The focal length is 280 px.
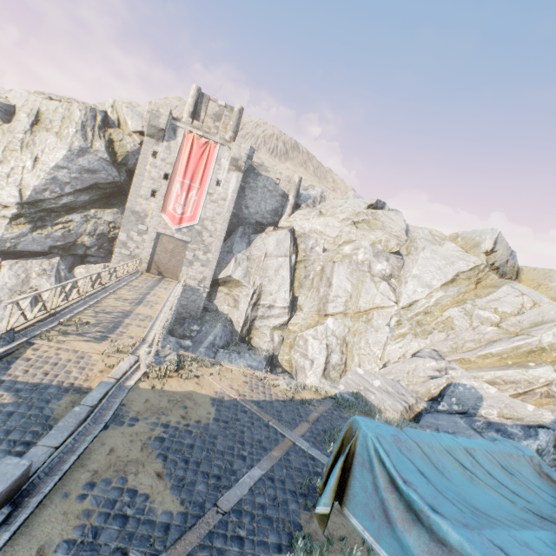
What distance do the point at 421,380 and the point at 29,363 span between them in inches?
666

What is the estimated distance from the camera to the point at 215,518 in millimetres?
5098

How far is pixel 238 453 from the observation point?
6902 mm

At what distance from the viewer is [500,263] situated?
22.5 meters

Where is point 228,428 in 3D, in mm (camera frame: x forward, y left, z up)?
(7742, 1367, -4198)

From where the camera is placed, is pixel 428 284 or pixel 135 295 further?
pixel 428 284

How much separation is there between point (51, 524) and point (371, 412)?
10.5 m

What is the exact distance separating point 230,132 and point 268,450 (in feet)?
104

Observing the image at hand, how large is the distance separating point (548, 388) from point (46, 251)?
3502cm

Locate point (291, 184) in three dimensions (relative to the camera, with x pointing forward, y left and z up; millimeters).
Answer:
(31609, -1531, 10619)

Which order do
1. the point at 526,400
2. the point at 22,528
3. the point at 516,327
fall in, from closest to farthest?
1. the point at 22,528
2. the point at 526,400
3. the point at 516,327

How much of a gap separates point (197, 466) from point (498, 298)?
2197 centimetres

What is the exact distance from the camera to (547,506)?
331 cm

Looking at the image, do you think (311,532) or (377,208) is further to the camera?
(377,208)

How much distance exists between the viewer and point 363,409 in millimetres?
11266

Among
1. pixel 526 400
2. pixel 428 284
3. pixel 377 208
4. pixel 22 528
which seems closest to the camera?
pixel 22 528

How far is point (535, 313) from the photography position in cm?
1636

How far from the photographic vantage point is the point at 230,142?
1045 inches

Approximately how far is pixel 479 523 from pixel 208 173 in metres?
28.0

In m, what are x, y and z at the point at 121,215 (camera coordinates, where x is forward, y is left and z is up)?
(26.45, 14.92, 5.91)

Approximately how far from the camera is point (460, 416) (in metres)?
12.0

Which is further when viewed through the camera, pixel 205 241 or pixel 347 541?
pixel 205 241

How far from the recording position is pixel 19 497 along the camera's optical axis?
441 centimetres
